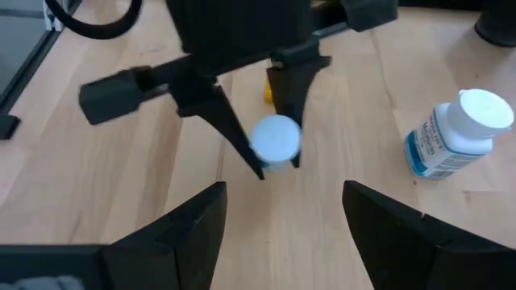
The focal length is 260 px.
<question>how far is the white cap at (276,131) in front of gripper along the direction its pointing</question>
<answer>about 0.039 m</answer>
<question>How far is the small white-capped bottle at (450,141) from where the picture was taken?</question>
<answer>about 0.213 m</answer>
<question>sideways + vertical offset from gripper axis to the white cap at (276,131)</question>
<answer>0.001 m left / 0.014 m up</answer>
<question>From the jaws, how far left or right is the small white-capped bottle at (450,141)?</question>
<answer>0.146 m right</answer>
